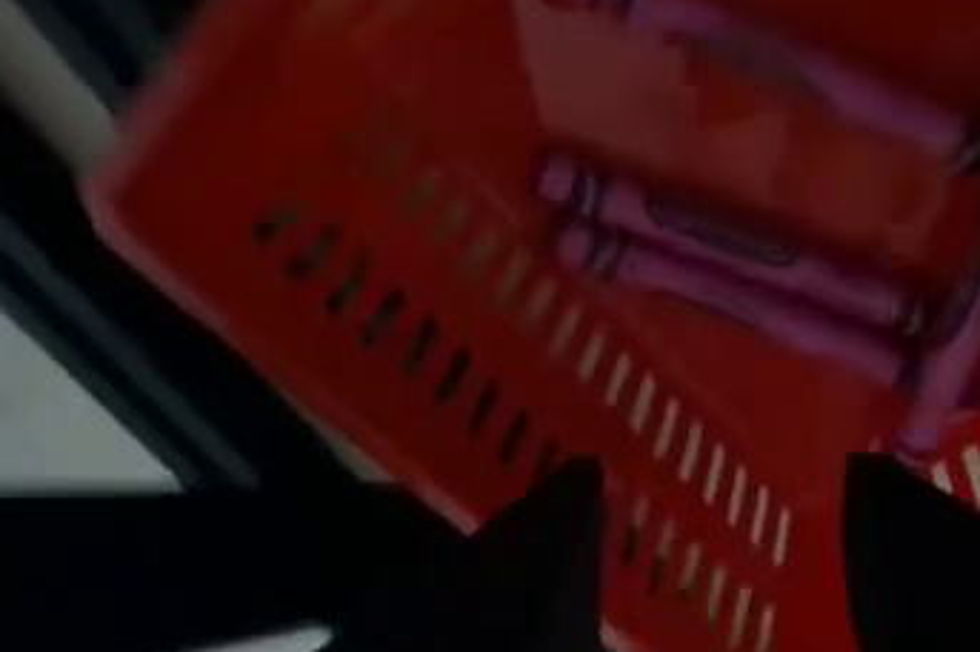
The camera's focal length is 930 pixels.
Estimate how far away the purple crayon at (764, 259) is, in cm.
16.5
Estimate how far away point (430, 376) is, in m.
0.15
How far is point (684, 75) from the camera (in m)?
0.15
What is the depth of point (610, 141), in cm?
16.0
